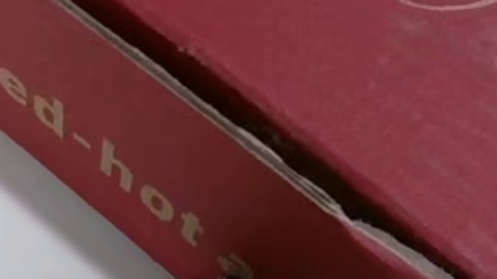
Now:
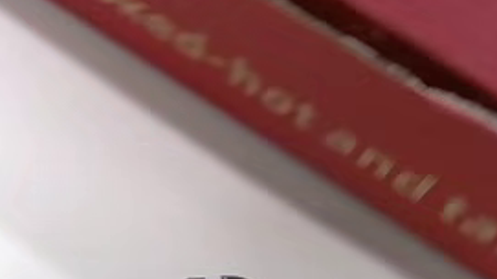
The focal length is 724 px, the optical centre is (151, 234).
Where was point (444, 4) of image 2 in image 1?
[381, 108]
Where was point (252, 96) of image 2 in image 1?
[128, 191]
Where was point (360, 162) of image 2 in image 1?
out of view
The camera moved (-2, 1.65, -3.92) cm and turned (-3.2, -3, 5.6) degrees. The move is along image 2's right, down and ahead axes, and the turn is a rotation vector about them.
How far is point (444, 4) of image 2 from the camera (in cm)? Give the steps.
Match in image 1: (381, 108)
Lens distortion: small
Corrected for the turn = (381, 108) rotated by (3.2, 3, -5.6) degrees = (411, 39)
Shift in y = 39 - 4 = 35 px
Pixels from centre = 39 - 234 = -195 px
Depth = (focal length * move down - pixels from centre * move ahead) / shift = (724 * 1.65 - (-195) * (-3.92)) / 35 = (1194.6 - 764.4) / 35 = 430.2 / 35 = 12.3 cm
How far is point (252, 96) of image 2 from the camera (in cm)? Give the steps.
Match in image 1: (128, 191)
Lens distortion: small
Corrected for the turn = (128, 191) rotated by (3.2, 3, -5.6) degrees = (160, 151)
Shift in x = 160 - 252 = -92 px
Pixels from centre = 160 - 151 = 9 px
Depth = (focal length * move right - pixels from centre * move ahead) / shift = (724 * (-2) - 9 * (-3.92)) / (-92) = (-1448 - (-35.28)) / (-92) = -1412.72 / (-92) = 15.4 cm
